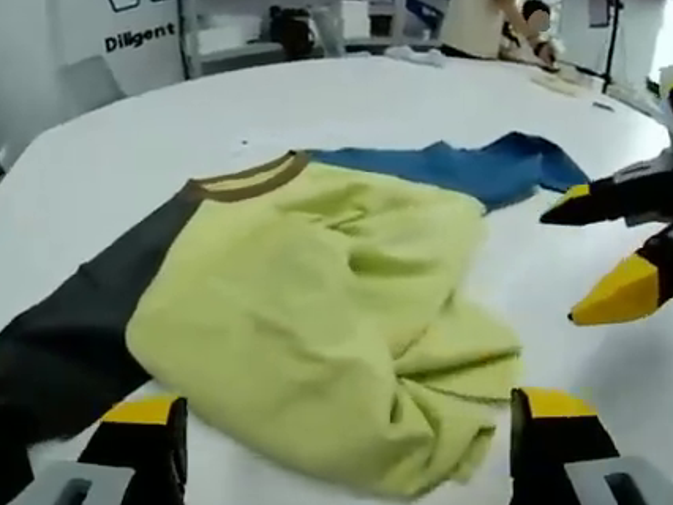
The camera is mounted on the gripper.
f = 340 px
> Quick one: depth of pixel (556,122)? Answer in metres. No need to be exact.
Roughly 0.58 meters
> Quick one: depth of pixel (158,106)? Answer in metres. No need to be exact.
Roughly 0.61 meters
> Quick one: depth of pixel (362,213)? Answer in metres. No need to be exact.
Roughly 0.26 meters
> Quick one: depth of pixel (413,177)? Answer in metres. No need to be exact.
Roughly 0.33 meters
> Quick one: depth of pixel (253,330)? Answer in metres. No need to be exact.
Roughly 0.17 meters
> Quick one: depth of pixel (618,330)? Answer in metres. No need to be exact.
Roughly 0.18 meters
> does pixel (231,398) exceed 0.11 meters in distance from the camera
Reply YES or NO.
YES
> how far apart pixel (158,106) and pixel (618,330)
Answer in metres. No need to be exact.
Roughly 0.83 meters
